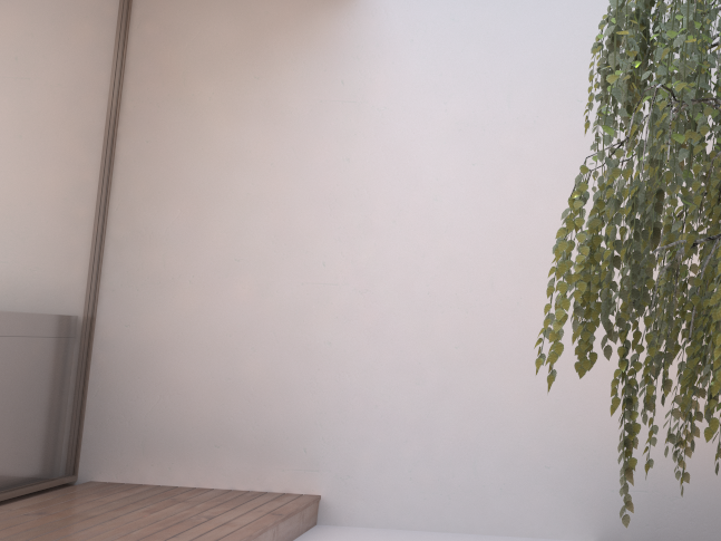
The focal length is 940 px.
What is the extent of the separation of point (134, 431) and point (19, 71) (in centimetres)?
167

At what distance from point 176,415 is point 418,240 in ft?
4.53

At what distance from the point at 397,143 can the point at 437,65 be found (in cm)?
42

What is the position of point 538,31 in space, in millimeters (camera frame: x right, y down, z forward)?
(825, -1155, 4505)

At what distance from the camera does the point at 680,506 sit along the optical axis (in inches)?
164

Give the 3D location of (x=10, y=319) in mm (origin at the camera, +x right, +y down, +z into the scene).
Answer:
(-1348, 203, 4284)

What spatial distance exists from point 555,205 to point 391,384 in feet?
3.73

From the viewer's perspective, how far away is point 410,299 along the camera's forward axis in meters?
4.55

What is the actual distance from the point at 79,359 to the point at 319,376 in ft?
3.54

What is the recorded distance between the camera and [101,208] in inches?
192

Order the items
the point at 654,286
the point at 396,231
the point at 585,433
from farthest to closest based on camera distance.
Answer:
the point at 396,231, the point at 585,433, the point at 654,286

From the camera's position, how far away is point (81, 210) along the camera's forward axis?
472 cm

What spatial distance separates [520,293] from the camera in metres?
4.42

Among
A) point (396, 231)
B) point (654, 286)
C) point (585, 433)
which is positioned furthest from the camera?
point (396, 231)

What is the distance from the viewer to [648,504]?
4.20 m

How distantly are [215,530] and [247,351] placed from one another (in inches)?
43.6

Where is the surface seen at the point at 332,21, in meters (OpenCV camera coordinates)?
(-0.14, -1.19, 4.75)

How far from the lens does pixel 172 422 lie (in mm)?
4767

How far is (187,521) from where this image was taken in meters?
3.93

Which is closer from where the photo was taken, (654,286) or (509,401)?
(654,286)

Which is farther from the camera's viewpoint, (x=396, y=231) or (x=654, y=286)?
(x=396, y=231)

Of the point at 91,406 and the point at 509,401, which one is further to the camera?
the point at 91,406

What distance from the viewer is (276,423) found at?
4650 millimetres
